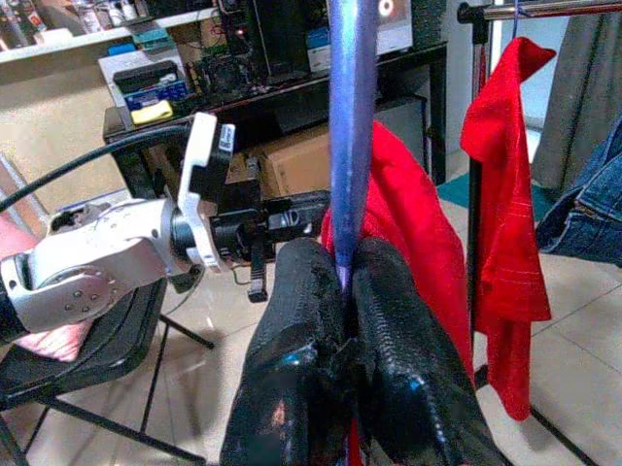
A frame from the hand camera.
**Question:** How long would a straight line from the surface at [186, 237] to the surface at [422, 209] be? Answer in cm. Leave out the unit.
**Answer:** 18.0

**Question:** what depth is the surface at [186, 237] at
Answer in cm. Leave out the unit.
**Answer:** 27.1

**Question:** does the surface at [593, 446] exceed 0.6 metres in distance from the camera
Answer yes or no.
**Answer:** Yes.

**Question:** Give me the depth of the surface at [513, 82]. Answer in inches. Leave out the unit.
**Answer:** 21.5

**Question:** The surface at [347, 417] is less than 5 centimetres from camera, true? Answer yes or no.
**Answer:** No.

